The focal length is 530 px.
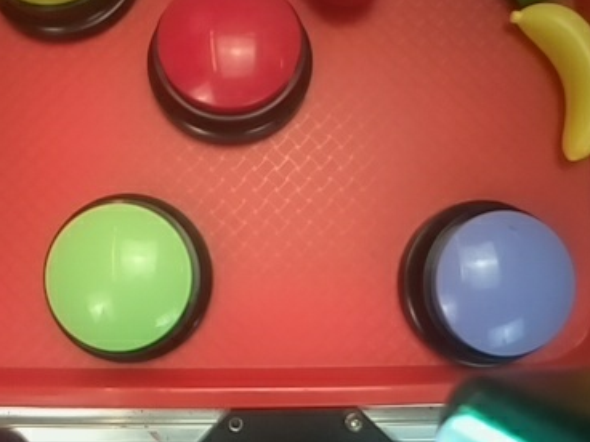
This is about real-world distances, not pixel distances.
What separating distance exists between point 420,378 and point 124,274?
0.160 m

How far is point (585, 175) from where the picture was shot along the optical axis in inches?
12.26

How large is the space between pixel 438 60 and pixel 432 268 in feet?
0.401

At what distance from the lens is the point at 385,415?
0.908 ft

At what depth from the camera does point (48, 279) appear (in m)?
0.241

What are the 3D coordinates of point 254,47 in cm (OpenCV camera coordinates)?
(-2.0, -8.5, 26.4)

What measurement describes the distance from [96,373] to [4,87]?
0.542 ft

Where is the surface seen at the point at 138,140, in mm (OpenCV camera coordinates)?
(-84, -44, 286)

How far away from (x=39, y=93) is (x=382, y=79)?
189mm

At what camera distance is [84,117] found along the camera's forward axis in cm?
28.4

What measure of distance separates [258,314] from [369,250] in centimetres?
6.9

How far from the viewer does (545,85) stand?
0.315 metres

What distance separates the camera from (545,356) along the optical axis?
0.295m

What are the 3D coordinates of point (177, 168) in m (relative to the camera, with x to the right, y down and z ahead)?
(-0.063, -0.029, 0.286)

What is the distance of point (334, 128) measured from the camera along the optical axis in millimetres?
298

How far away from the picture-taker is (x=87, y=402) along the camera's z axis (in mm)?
252

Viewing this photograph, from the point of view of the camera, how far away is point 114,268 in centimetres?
23.9

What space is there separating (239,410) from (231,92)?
160 millimetres
